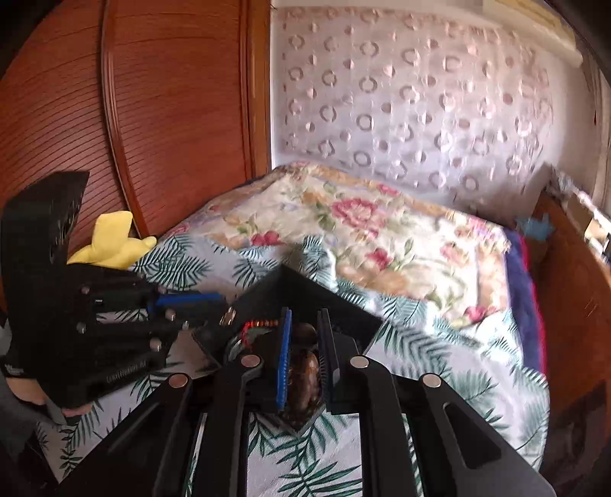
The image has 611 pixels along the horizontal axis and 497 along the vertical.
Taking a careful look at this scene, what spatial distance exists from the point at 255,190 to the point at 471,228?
1.084 metres

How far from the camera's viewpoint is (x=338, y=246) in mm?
815

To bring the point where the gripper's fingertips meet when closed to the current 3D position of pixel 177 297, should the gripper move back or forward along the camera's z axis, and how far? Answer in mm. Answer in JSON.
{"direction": "forward", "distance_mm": 19}

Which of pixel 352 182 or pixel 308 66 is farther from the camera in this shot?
pixel 308 66

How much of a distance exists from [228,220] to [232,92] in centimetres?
67.1

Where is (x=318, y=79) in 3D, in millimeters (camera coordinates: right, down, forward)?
(120, -1476, 1537)

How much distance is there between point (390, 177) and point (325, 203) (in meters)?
1.053

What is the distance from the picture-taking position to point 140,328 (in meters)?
0.107

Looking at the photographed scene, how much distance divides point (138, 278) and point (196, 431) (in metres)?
0.140

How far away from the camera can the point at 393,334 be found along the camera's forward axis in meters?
0.252

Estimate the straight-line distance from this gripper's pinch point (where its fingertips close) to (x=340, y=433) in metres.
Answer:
0.135

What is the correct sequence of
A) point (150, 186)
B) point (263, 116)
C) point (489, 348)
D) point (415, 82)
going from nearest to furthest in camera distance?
point (489, 348), point (150, 186), point (415, 82), point (263, 116)

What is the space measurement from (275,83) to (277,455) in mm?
2360

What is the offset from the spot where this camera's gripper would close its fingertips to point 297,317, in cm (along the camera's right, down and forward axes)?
(-0.9, 3.2, 13.6)

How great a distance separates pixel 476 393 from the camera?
17.9cm

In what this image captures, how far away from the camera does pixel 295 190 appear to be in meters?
1.108

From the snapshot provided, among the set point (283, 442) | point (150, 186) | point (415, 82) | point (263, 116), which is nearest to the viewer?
point (283, 442)

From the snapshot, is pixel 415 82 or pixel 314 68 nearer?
pixel 415 82

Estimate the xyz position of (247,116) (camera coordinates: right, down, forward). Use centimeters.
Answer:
(-29.8, -74.5, 105.6)

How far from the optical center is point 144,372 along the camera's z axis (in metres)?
0.093

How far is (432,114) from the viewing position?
1.315 meters

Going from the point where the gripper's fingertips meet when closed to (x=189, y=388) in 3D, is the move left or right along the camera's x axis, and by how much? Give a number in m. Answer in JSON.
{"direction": "left", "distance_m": 0.039}

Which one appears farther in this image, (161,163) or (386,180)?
(386,180)

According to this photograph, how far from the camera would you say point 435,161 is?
1.521m

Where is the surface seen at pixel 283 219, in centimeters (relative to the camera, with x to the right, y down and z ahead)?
(-8.3, -15.1, 92.5)

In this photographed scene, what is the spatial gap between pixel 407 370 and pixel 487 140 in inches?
73.36

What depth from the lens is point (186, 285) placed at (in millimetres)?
308
